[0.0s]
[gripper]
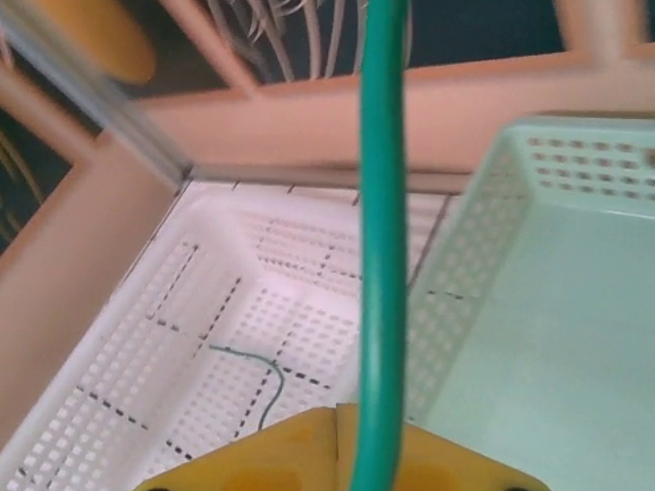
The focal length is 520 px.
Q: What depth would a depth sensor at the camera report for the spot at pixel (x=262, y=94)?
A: Roughly 54.8 cm
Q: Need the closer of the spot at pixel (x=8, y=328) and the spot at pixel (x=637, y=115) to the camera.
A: The spot at pixel (x=637, y=115)
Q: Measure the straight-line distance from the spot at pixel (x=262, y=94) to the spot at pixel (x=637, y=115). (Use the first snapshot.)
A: Roughly 34.8 cm
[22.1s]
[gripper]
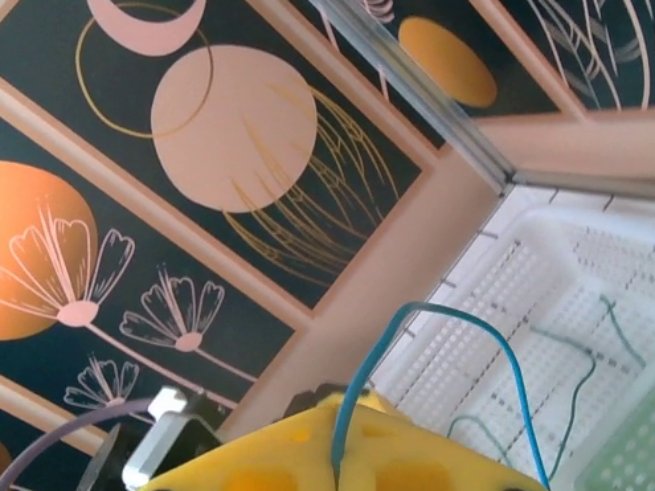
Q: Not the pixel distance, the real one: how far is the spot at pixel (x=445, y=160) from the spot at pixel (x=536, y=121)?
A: Roughly 20.2 cm
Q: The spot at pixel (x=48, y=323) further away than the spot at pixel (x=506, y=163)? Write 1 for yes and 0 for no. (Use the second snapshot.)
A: 0
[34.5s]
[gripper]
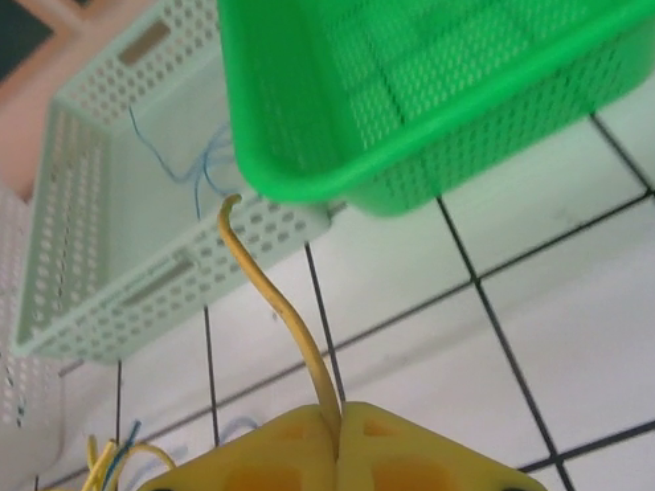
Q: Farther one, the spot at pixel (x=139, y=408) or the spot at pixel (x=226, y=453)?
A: The spot at pixel (x=139, y=408)
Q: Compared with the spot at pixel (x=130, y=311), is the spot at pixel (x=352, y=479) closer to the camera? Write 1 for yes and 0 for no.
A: 1
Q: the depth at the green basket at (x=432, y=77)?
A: Roughly 38.1 cm
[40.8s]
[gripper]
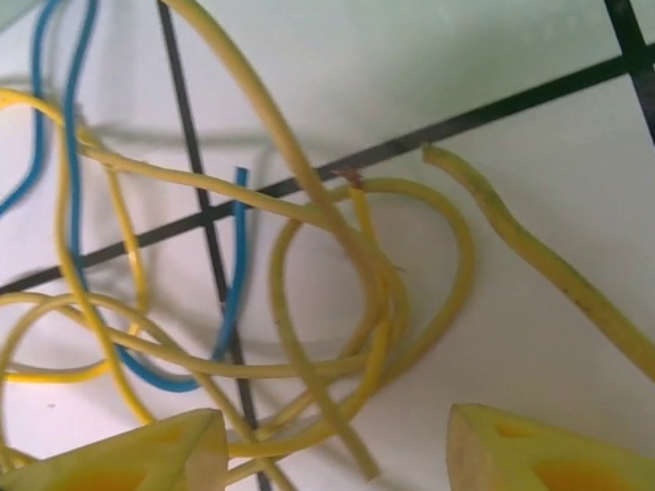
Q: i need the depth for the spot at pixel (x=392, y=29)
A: Roughly 11.4 cm
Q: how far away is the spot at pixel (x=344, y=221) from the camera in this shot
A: Roughly 11.2 cm
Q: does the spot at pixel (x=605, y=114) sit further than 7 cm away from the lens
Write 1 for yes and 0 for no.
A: 1
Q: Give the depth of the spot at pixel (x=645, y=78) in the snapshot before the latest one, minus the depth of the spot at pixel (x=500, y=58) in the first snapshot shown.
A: -8.7 cm
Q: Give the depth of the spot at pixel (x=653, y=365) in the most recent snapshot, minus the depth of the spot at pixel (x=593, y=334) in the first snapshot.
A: -24.8 cm
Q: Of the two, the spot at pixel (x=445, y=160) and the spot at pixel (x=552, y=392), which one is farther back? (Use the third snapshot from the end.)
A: The spot at pixel (x=445, y=160)
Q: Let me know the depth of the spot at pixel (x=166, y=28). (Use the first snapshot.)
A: Roughly 52.9 cm
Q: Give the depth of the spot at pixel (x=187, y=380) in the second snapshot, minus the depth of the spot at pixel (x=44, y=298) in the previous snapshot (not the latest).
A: 41.8 cm
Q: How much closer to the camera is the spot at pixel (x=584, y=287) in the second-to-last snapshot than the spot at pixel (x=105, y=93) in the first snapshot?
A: 42.5 cm
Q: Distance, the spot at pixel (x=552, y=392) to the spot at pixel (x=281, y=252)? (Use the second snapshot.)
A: Roughly 45.9 cm
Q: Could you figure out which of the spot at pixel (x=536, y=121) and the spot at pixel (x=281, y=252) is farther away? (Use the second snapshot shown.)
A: The spot at pixel (x=281, y=252)
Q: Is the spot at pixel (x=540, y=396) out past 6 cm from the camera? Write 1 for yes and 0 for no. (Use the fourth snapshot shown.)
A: 1
